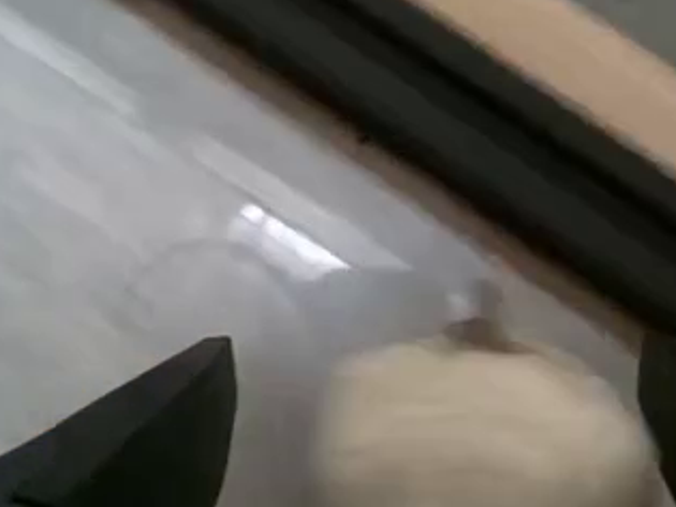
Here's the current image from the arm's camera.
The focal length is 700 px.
The depth of the whitish bulb near (477, 473) is ten centimetres.
Measured in 3D, the distance from the whitish bulb near (477, 473) to the spot at pixel (125, 430) is five centimetres.
The estimated depth of the spot at pixel (361, 91) from the camera is thirteen centimetres.
The distance between the camera and the spot at pixel (445, 334) comes out to thirteen centimetres.
Measured point to point, the spot at pixel (361, 91) and the spot at pixel (627, 127) are five centimetres apart.
Between the spot at pixel (125, 430) and the spot at pixel (657, 226), the greater distance from the camera belongs to the spot at pixel (657, 226).
Depth-wise, of the spot at pixel (250, 430) and the spot at pixel (378, 374), the nearer is the spot at pixel (378, 374).
The distance from the camera to the spot at pixel (627, 127) is twelve centimetres.
